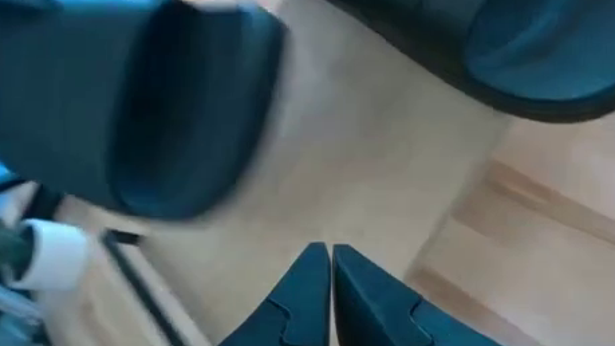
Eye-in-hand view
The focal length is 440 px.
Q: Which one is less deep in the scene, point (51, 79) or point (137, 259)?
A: Point (51, 79)
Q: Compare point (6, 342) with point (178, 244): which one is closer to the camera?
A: Point (178, 244)
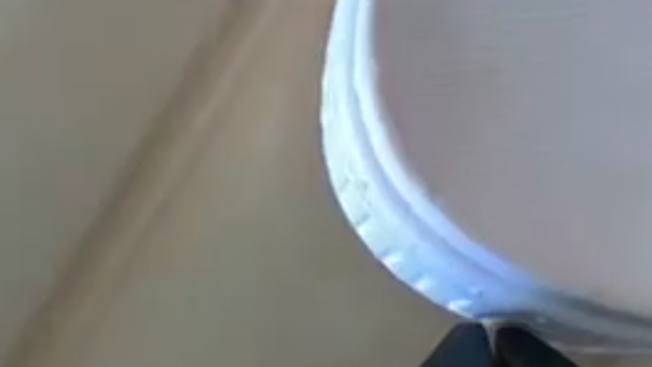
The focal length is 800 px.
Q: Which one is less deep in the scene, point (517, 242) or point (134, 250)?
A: Point (517, 242)
